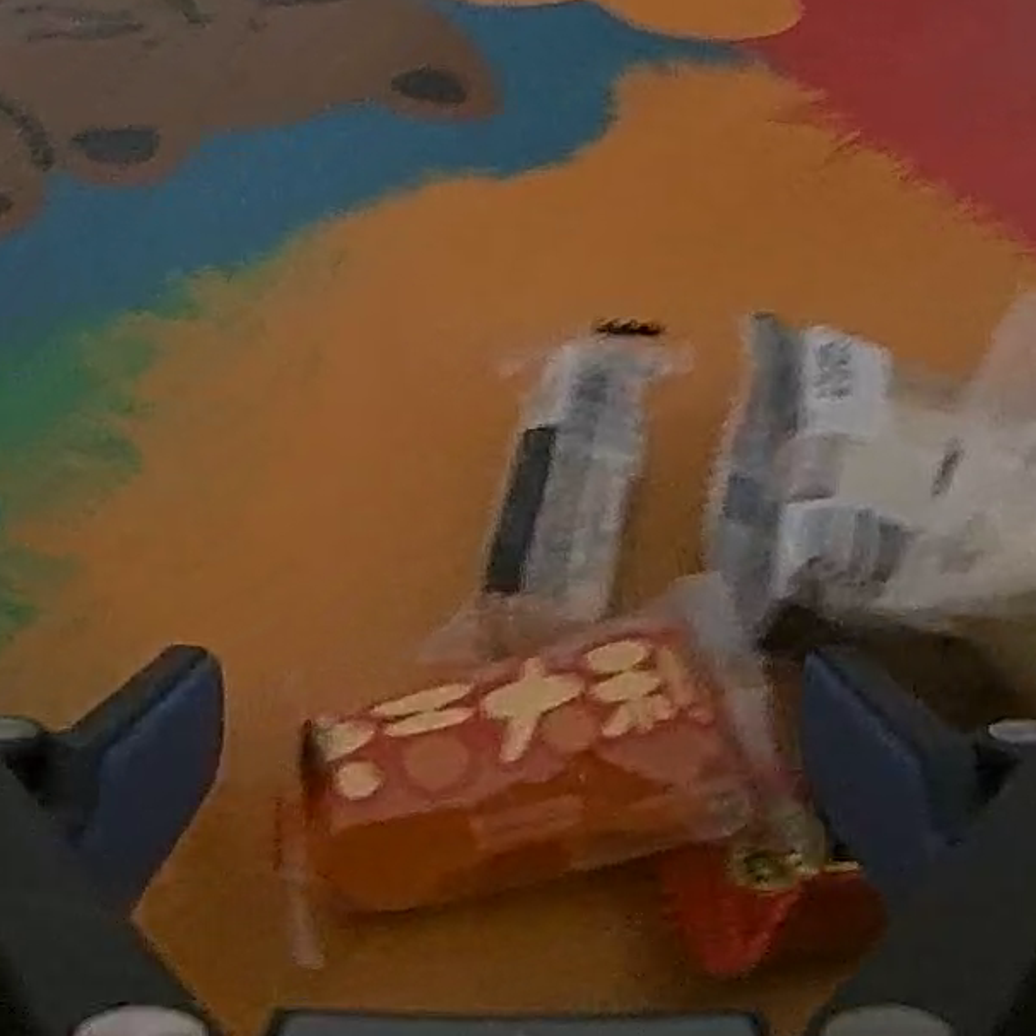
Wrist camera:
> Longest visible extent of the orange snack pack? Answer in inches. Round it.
2
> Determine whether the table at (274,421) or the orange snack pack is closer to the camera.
orange snack pack
